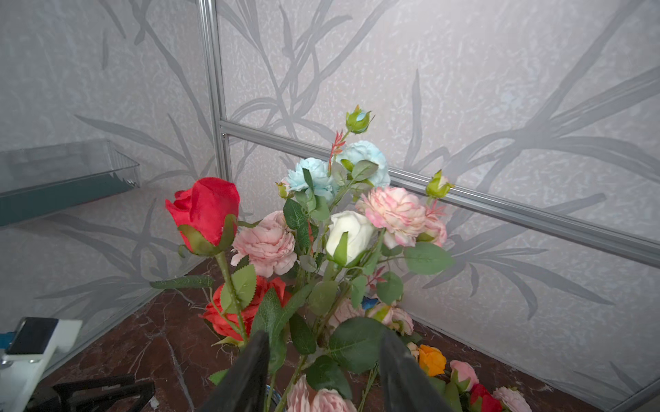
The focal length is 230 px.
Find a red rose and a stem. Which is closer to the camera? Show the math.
Red rose: pixel (200, 208), depth ~ 16.9 cm
Stem: pixel (241, 329), depth ~ 20.6 cm
Depths: 16.9 < 20.6
Answer: red rose
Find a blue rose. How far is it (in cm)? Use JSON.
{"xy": [363, 150], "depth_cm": 28.1}
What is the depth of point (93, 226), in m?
0.559
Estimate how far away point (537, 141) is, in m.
0.434
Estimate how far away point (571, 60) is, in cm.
37.7
